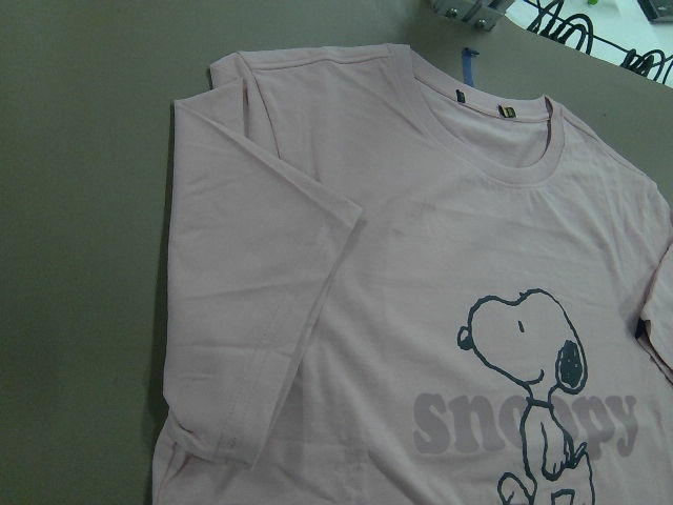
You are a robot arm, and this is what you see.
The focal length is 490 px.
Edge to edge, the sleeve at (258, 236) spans 9 cm.
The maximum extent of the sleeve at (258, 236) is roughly 18 cm.
